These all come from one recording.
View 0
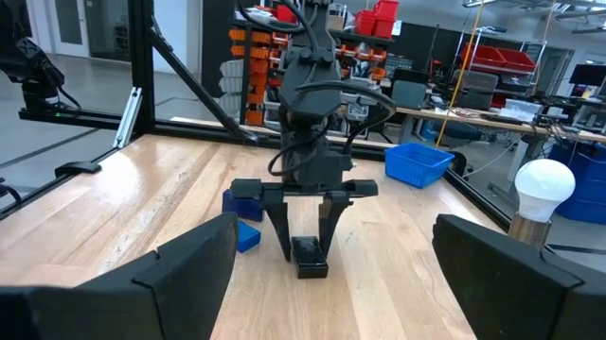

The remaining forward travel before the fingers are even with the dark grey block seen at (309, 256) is 20.8 centimeters.
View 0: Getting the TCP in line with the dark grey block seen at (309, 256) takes 0.4 centimeters left and 16.7 centimeters down.
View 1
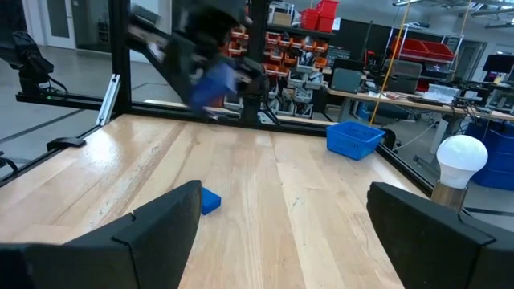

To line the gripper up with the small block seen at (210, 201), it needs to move 8.1 centimeters left.
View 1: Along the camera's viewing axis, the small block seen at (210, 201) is 38.2 centimeters out.
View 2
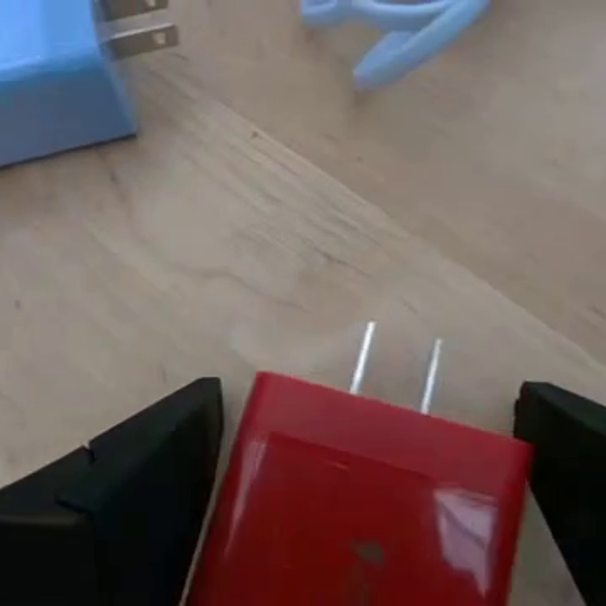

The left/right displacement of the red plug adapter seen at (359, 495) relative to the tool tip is 0.4 centimeters left.
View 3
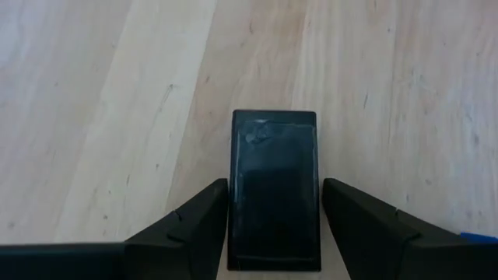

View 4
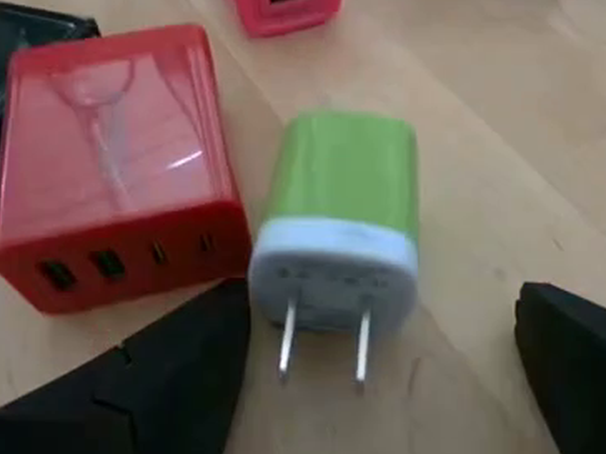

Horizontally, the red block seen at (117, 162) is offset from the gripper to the left.
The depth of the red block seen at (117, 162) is 9.8 centimeters.
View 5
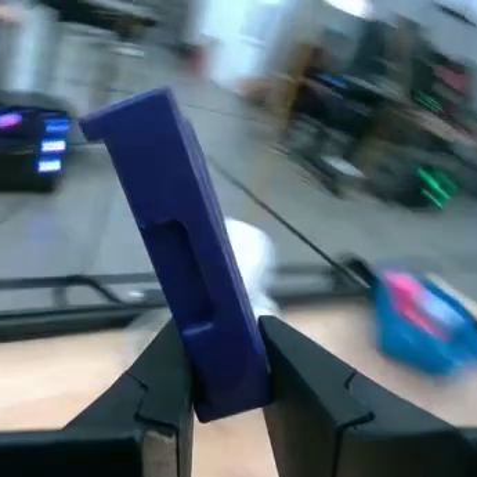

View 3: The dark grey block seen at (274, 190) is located 1.6 centimeters from the end effector's fingertips.
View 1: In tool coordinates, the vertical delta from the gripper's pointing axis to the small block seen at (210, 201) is 15.4 centimeters down.
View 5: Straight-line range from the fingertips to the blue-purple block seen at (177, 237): 3.7 centimeters.
